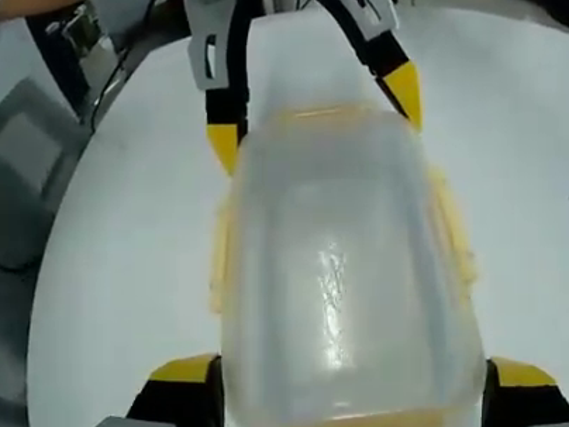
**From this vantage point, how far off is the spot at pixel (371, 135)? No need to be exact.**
It's roughly 7 in from the lens.

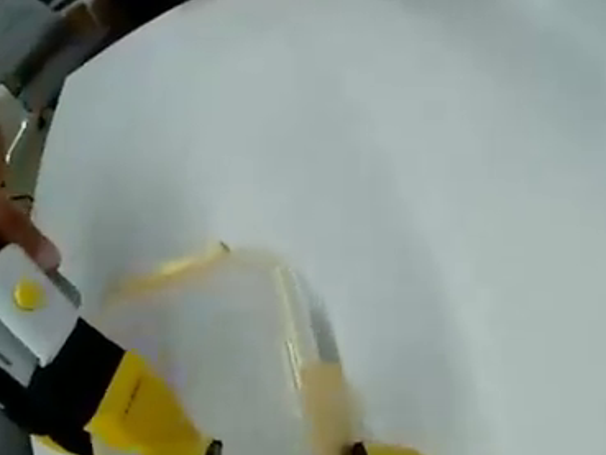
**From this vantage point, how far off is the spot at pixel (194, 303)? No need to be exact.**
It's roughly 8 in from the lens.

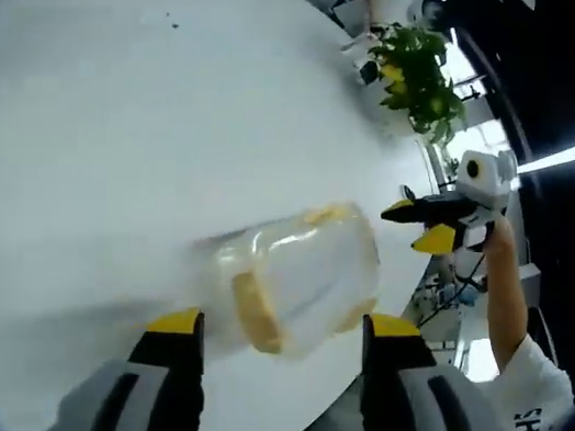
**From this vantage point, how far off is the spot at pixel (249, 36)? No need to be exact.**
It's roughly 12 in from the lens.

